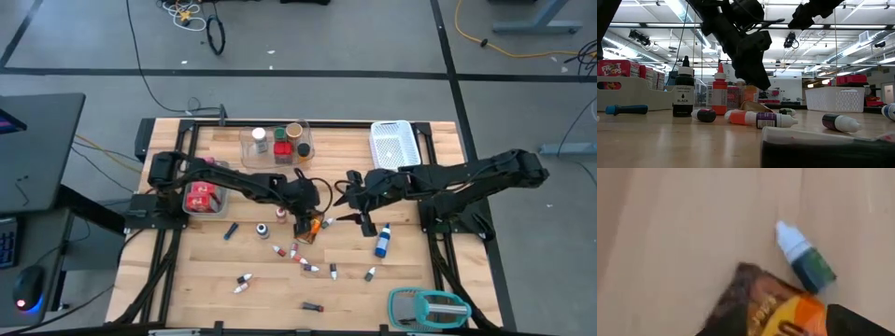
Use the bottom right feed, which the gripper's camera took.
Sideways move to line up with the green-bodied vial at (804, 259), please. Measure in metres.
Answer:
0.014m to the right
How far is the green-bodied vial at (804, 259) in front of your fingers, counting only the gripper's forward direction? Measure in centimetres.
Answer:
6.3cm
